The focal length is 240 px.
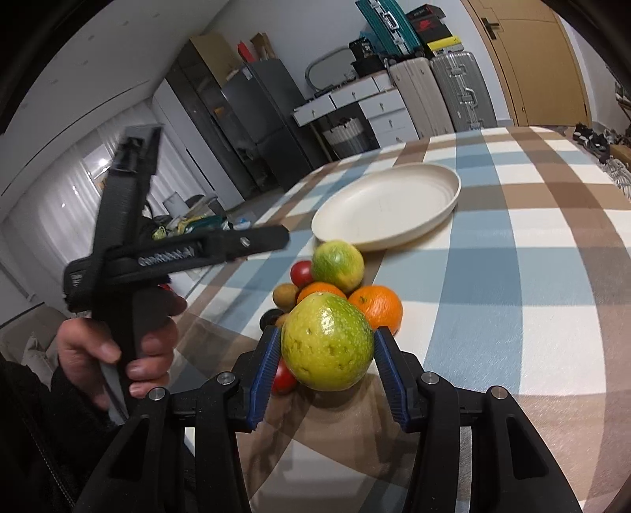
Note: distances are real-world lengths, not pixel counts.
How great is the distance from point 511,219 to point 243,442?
31.5cm

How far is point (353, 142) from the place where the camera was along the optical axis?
185.7 cm

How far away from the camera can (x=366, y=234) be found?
0.919 ft

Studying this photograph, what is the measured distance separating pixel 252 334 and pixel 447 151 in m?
0.45

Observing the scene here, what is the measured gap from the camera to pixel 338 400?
148mm

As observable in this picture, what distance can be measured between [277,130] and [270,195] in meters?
0.93

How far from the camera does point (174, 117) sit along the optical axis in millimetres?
2369

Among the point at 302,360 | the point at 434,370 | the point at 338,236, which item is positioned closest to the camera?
the point at 302,360

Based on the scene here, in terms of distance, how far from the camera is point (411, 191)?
0.31 m

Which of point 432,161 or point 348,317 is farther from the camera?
point 432,161

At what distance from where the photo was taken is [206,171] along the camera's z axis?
9.785ft

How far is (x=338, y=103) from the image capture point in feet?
5.32

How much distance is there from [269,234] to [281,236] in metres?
0.01

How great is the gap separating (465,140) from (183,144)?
146.33 inches

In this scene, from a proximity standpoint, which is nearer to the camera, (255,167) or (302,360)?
(302,360)

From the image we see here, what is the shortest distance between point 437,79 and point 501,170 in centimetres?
159.7

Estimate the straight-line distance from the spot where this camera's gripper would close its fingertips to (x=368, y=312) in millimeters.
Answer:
39

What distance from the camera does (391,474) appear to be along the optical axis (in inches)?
3.74

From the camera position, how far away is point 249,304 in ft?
0.96

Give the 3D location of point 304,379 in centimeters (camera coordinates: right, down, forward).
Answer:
(-1.0, 4.9, 10.4)

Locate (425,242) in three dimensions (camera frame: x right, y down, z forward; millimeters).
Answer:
(98, -31, 226)

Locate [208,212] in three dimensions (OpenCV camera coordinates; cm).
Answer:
(-76.1, -39.1, 138.3)

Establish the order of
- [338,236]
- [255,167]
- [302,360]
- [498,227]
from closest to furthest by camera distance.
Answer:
[302,360] < [498,227] < [338,236] < [255,167]

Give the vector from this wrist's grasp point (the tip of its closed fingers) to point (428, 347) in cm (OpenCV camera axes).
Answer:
(6.7, 1.3, 1.7)

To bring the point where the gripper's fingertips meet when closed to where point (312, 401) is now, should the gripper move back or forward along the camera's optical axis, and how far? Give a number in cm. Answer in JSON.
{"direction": "forward", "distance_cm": 2.6}

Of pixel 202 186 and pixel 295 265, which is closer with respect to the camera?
pixel 295 265

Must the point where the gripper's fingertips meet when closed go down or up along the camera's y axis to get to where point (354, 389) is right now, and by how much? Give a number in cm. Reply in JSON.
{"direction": "down", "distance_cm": 4.2}
